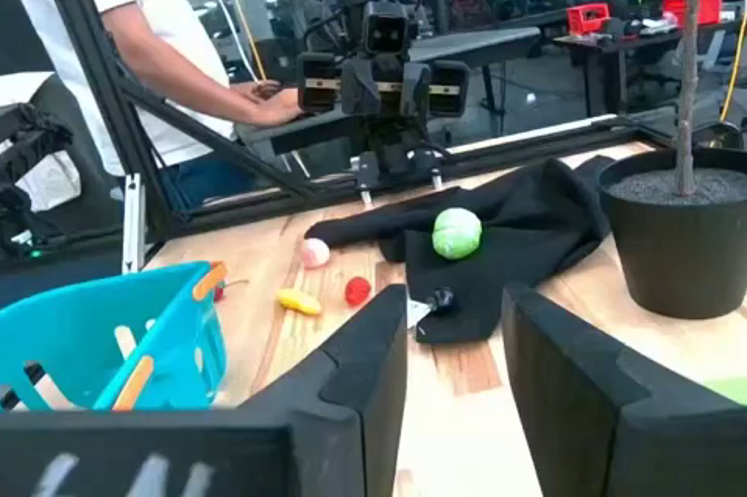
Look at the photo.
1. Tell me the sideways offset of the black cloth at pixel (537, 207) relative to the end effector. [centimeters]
12.0 to the right
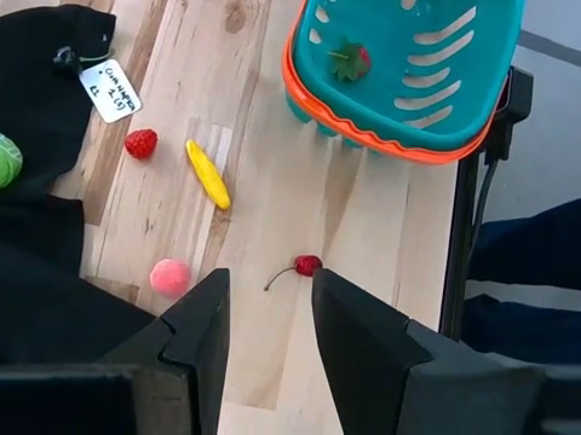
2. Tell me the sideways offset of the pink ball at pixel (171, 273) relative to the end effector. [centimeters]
6.7 to the left
